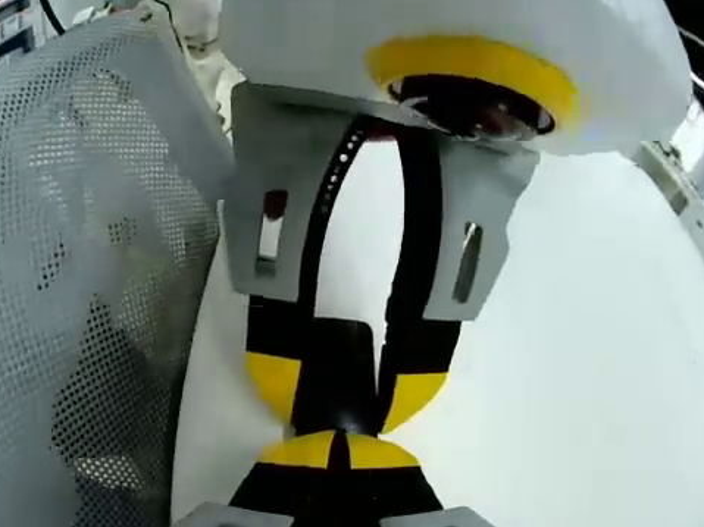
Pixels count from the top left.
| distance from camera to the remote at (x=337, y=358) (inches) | 5.9 |
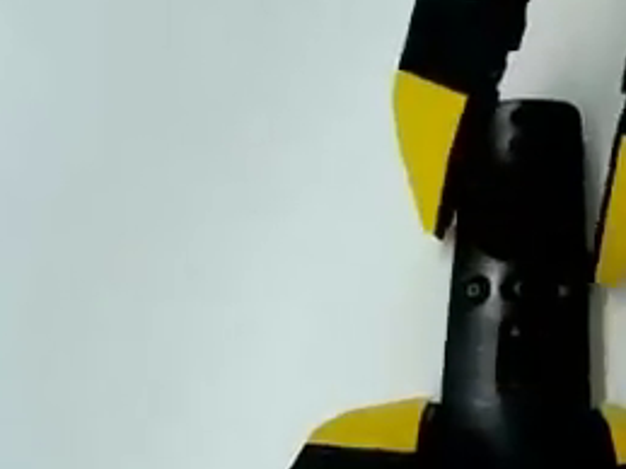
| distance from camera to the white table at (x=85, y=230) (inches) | 8.7 |
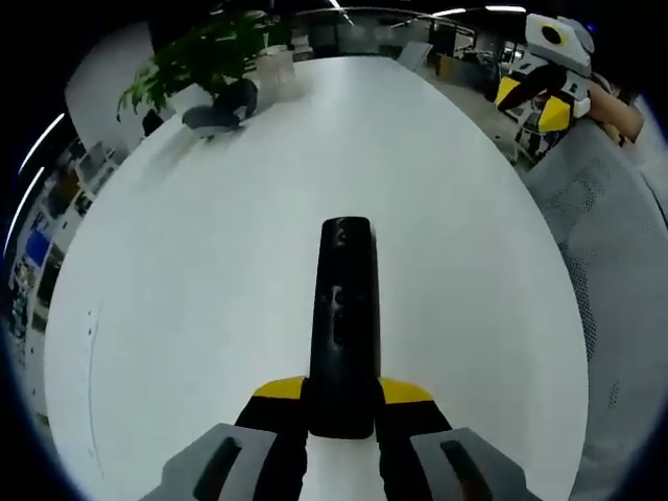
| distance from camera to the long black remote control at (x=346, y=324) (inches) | 4.8 |
